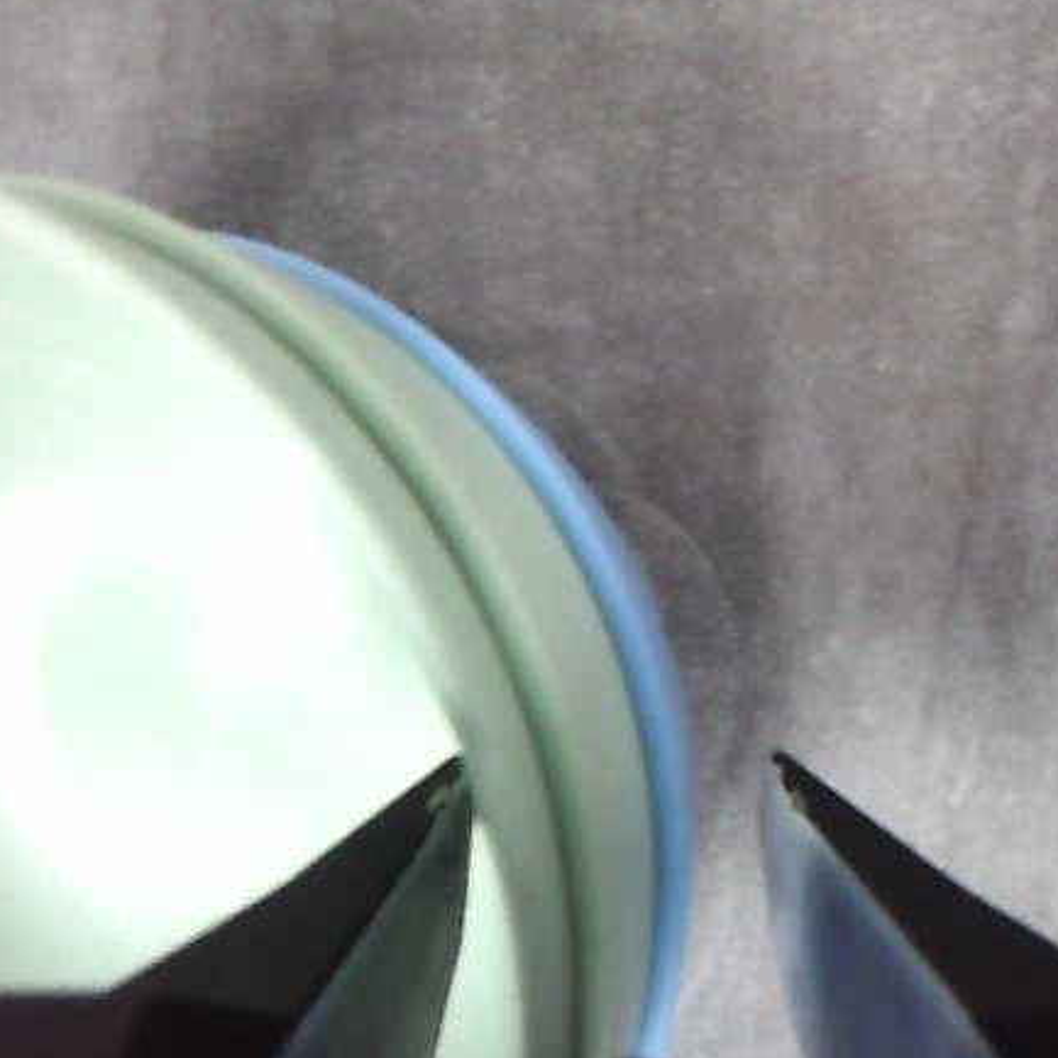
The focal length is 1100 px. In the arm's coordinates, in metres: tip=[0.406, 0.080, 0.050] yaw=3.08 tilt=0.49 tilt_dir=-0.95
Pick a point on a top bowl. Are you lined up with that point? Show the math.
Top bowl: at (113, 651)
Spot straight below the gripper: (619, 783)
Error right in the image ≈ -0.082 m
Error up in the image ≈ 0.012 m
Image right, in the arm's axes = (cos(yaw), sin(yaw)) = (cos(3.08), sin(3.08)) = (-0.998, 0.062)
Image up, in the arm's axes = (-sin(yaw), cos(yaw)) = (-0.062, -0.998)
Move = error right × image right + error up × image up = -0.082 × (-0.998, 0.062) + 0.012 × (-0.062, -0.998) = (0.081, -0.017) m
New position = tip + move = (0.406, 0.080) + (0.081, -0.017) = (0.487, 0.063) m
Distance to move = √(0.081² + (-0.017)²) = 0.083 m
Lined up (within 0.02 m)? 0.083 ≥ 0.02, so no
